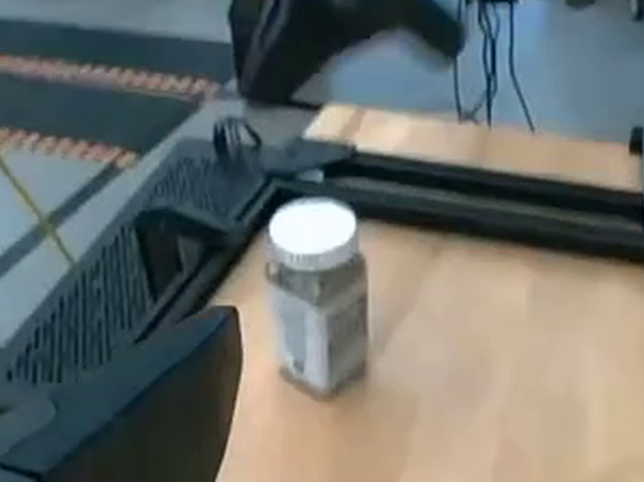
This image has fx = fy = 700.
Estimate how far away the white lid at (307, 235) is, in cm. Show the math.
Real span ≈ 4.3 cm
Endpoints: (270, 235), (356, 235)
Span in the image = 356 − 270 = 86 px
Depth = focal length × real span ÷ span in the image = 700 × 4.3 ÷ 86 = 35.0 cm
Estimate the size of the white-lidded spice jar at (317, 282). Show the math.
Real span ≈ 11.1 cm
Endpoints: (312, 198), (324, 393)
Span in the image = √((324 − 312)² + (393 − 198)²) = 195 px
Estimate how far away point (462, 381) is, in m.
0.408
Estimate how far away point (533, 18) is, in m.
3.167
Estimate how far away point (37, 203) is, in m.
2.044
